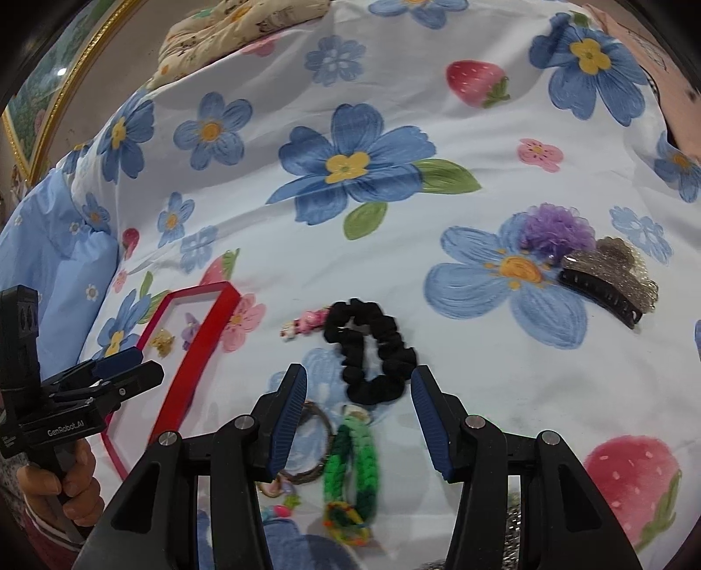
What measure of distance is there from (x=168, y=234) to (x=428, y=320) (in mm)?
602

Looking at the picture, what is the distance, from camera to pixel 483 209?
0.898 feet

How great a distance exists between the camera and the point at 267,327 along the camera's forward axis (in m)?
0.269

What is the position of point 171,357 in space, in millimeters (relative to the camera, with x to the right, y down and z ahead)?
(-261, 81, 311)

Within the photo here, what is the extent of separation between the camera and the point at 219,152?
1.398 feet

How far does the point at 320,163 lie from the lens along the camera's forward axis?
0.424 meters

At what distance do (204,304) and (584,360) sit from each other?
43.9cm

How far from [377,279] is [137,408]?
38.3cm

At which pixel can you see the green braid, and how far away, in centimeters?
(350, 464), 15.6 centimeters

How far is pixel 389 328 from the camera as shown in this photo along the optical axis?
0.200 m

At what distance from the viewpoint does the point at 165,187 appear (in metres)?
0.475

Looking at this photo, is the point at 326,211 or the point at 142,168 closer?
the point at 326,211

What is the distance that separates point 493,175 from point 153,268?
2.241 feet

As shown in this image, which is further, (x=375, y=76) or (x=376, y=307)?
(x=375, y=76)

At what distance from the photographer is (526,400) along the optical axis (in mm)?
142

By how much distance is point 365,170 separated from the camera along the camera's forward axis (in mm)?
389

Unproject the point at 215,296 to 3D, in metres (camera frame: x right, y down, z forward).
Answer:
(-0.195, -0.006, 0.340)

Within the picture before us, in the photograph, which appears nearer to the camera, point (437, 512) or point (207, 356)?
point (437, 512)
